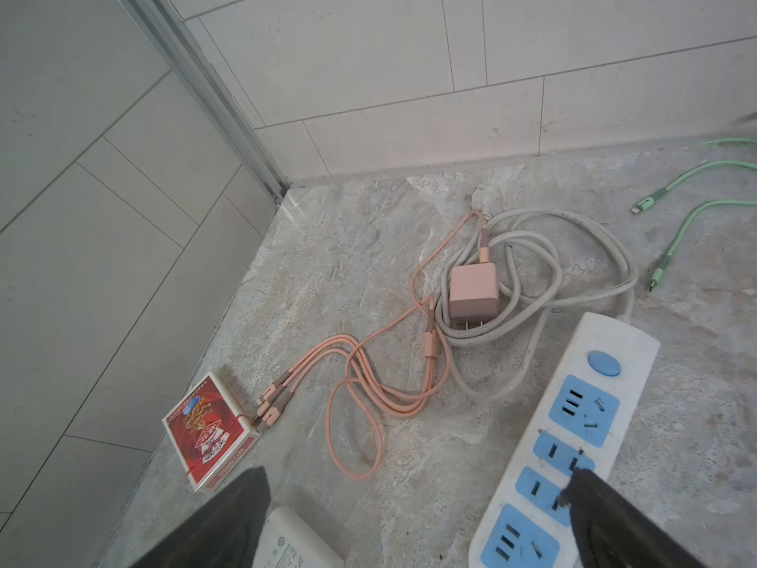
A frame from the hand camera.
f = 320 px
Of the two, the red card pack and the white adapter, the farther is the red card pack.
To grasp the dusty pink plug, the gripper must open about 4.3 centimeters.
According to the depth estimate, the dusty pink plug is 27.0 centimeters from the camera.
